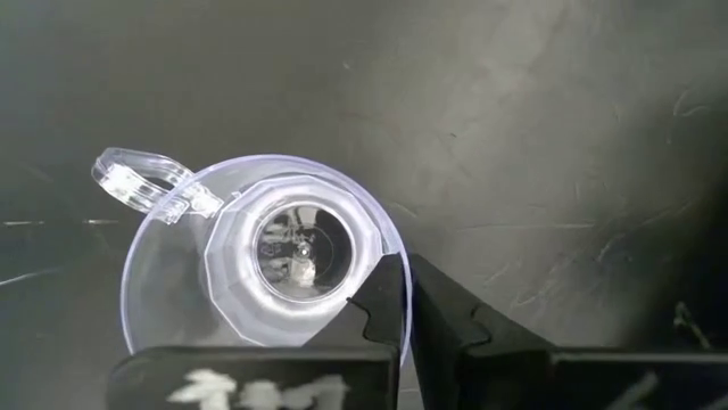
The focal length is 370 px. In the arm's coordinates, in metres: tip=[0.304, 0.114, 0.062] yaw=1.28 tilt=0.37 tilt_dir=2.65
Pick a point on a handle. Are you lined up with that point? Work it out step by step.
Handle: at (143, 181)
Where the gripper would land: (377, 245)
Error right in the image ≈ -0.107 m
Error up in the image ≈ 0.030 m
Image right, in the arm's axes = (cos(yaw), sin(yaw)) = (cos(1.28), sin(1.28)) = (0.287, 0.958)
Image up, in the arm's axes = (-sin(yaw), cos(yaw)) = (-0.958, 0.287)
Move = error right * image right + error up * image up = -0.107 * (0.287, 0.958) + 0.030 * (-0.958, 0.287) = (-0.059, -0.094) m
Target = tip + move = (0.304, 0.114) + (-0.059, -0.094) = (0.245, 0.020) m
Length of the move = sqrt((-0.059)^2 + (-0.094)^2) = 0.111 m
Lined up (within 0.02 m)? 0.111 >= 0.02, so no
